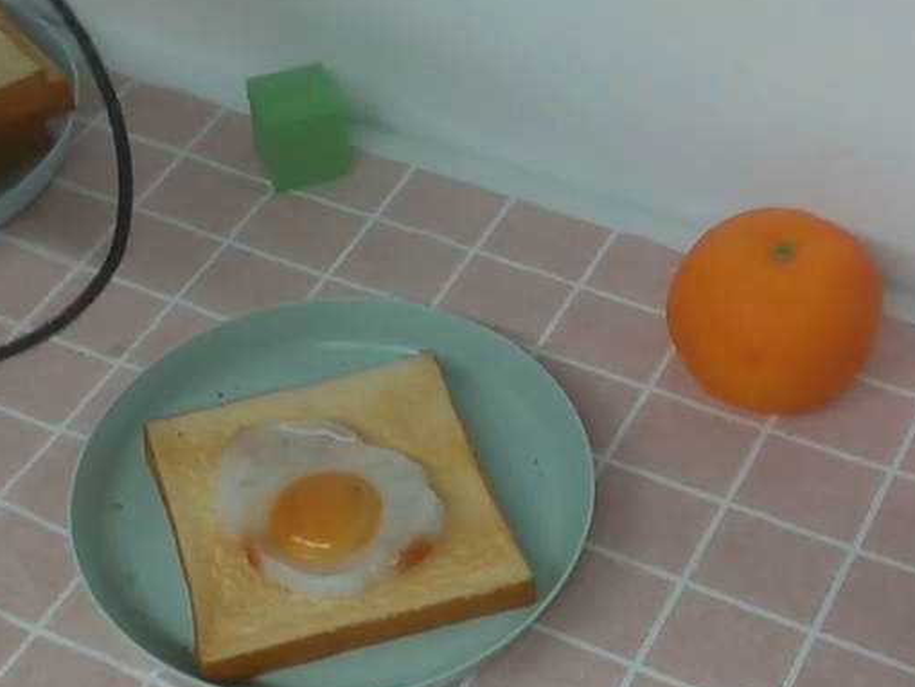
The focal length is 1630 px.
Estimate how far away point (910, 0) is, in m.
0.559
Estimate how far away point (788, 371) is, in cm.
59.4
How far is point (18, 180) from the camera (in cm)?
69.7
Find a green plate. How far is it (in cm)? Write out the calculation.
Pixel: (301, 344)
Endpoints: (71, 506), (592, 506)
Span in the image = 592 − 71 = 521 px
True span ≈ 19.0 cm
Distance from the camera = focal length × true span / span in the image = 1630 × 19.0 / 521 = 59.4 cm
